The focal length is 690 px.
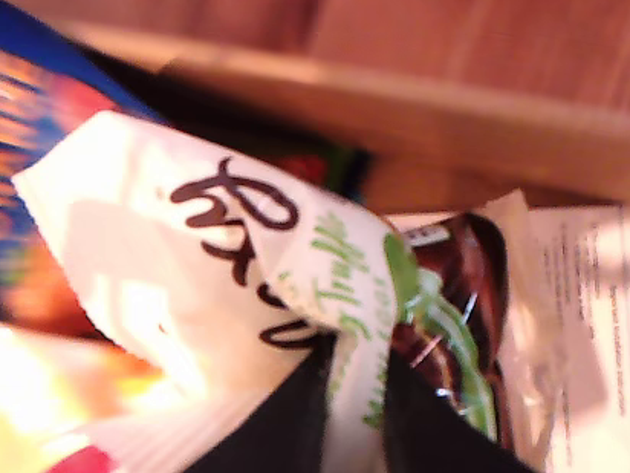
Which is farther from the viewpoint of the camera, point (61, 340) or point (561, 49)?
point (561, 49)

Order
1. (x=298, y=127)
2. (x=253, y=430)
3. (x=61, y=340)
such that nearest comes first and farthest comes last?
(x=253, y=430) → (x=61, y=340) → (x=298, y=127)

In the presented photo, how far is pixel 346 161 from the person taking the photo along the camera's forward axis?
0.216 metres

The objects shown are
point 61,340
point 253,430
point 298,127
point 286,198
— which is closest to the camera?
point 253,430

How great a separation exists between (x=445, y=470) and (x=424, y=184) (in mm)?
139

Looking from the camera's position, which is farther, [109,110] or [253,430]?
[109,110]

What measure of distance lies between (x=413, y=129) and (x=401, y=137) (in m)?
0.010

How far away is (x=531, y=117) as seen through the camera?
14.8cm

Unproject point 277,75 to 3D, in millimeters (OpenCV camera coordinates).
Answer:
(-9, -37, 160)

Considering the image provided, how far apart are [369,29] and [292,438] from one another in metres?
0.164

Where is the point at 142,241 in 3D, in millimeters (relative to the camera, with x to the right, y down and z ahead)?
(-35, 1, 143)

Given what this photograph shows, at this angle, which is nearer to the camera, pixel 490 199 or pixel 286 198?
pixel 286 198

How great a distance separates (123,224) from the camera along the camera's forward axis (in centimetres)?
14.6

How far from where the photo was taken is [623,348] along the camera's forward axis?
19.9 centimetres

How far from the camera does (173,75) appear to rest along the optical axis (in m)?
0.180

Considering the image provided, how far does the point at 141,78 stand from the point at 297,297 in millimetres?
102

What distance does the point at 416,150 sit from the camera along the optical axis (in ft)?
0.658

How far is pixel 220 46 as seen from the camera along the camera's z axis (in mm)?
236

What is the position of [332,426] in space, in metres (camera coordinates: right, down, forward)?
(0.003, 0.029, 0.107)

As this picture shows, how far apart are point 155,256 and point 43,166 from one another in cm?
4.0

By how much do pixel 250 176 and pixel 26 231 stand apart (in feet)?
0.214

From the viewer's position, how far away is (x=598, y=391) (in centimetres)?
19.9

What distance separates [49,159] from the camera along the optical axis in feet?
0.523
